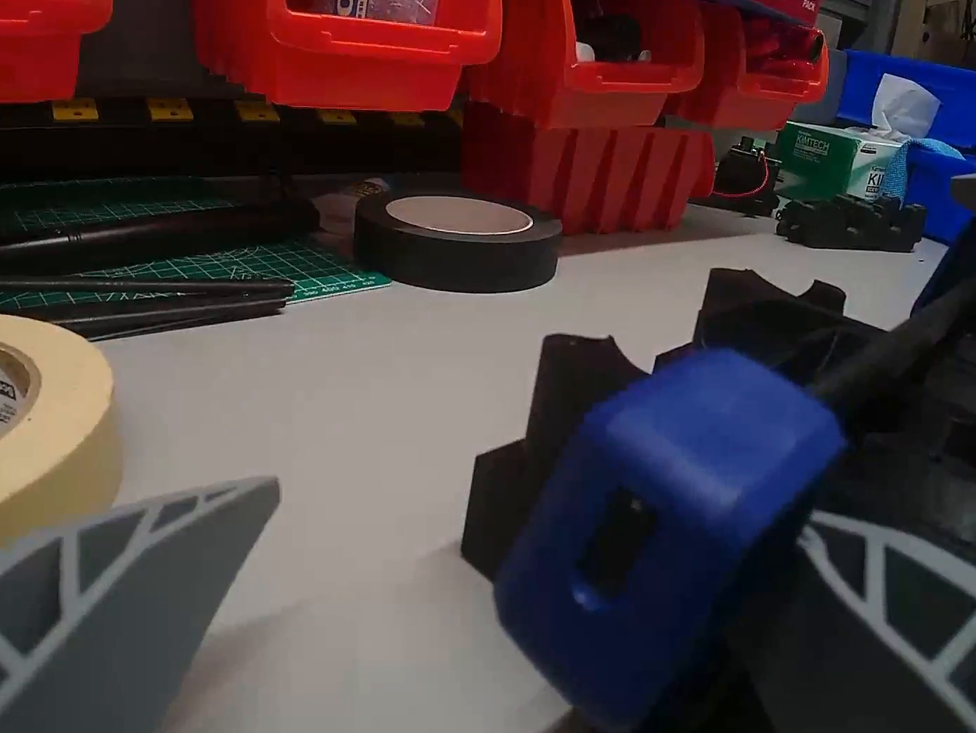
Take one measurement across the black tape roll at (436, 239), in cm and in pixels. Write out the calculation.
Actual size ≈ 10.2 cm
Edge pixels: (354, 228), (557, 253)
Size in the image = √((557 - 354)² + (253 - 228)²) = 205 px
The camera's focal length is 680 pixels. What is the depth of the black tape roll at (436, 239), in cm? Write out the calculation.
Depth = focal length × actual size / size in the image = 680 × 10.2 / 205 = 33.8 cm
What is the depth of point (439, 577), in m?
0.150
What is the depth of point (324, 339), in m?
0.260
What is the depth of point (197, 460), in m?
0.180
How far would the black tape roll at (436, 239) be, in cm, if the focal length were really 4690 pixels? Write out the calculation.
Depth = focal length × actual size / size in the image = 4690 × 10.2 / 205 = 233.4 cm
